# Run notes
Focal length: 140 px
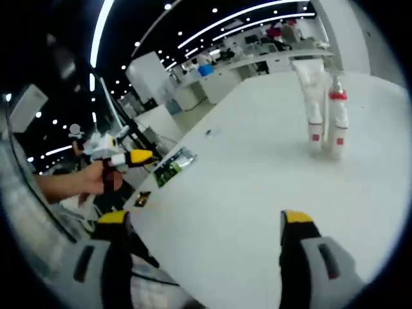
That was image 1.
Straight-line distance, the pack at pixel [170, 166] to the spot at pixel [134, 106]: 537 cm.
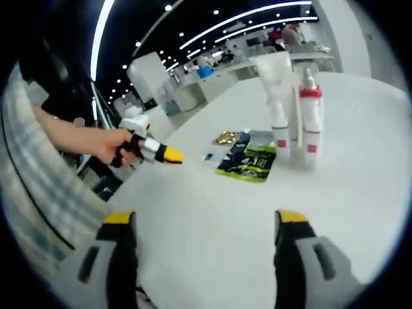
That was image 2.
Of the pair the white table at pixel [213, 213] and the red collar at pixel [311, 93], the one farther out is the white table.
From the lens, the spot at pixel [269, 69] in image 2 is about 15 cm away.
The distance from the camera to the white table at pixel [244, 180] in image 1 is 26 cm.
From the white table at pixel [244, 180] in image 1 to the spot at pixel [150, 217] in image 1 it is 25 cm.
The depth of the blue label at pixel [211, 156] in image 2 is 34 cm.
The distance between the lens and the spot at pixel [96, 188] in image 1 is 25 cm.
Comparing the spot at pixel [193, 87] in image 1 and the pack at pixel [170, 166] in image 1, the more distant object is the spot at pixel [193, 87] in image 1.
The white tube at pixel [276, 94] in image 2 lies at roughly 17 cm from the camera.
